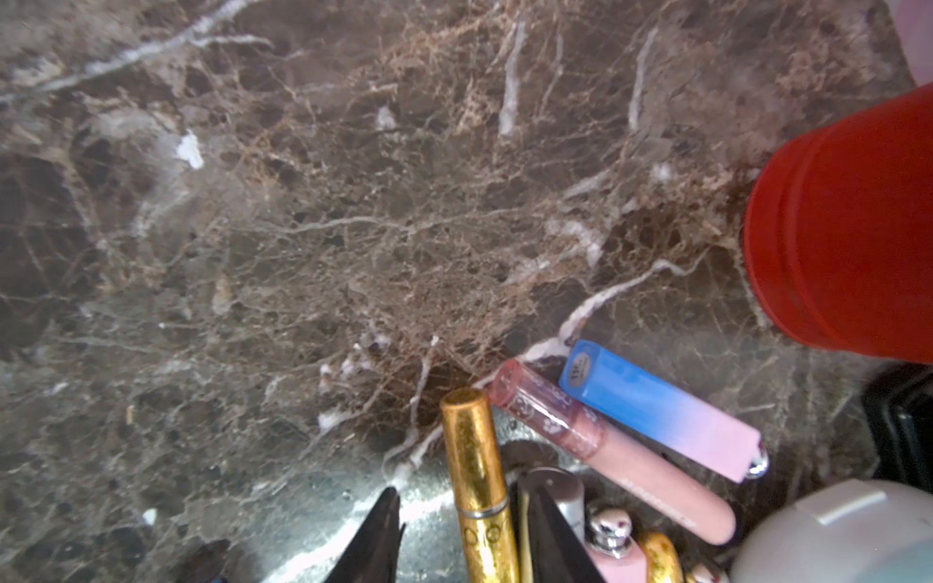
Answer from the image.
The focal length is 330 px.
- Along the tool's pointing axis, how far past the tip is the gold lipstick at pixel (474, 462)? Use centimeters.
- approx. 1.3 centimeters
